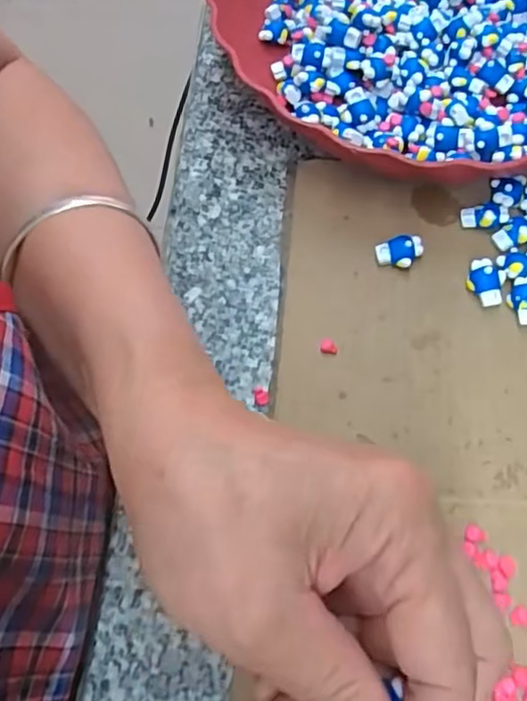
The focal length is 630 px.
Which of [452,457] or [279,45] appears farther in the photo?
[279,45]

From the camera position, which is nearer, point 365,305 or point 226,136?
point 365,305

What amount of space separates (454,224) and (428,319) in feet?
0.179

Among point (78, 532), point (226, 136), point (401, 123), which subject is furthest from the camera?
point (226, 136)

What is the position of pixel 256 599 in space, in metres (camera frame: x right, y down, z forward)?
(-0.001, 0.059, 0.160)

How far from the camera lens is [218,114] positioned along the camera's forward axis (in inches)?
13.35

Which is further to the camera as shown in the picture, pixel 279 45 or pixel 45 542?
pixel 279 45

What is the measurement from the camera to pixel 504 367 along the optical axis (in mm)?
277

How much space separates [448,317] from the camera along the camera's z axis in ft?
0.936

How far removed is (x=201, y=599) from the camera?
16.3 centimetres

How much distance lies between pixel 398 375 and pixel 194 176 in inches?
5.85

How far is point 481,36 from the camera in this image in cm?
29.9

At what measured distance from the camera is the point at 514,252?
0.936ft

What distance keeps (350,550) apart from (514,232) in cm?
18.7

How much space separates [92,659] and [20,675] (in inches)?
1.78

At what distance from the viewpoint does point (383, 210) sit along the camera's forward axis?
30.8cm

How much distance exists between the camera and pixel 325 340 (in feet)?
0.941

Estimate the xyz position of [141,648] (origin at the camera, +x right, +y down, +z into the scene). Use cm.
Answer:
(-4.6, 11.2, 26.2)

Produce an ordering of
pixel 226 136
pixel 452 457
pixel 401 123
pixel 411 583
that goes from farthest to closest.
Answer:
pixel 226 136 → pixel 401 123 → pixel 452 457 → pixel 411 583

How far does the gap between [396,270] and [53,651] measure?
202 millimetres

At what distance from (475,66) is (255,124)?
12.1 cm

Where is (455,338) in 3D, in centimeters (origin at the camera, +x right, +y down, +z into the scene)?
(8.8, -0.6, 28.3)

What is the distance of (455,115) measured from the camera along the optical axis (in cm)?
29.2
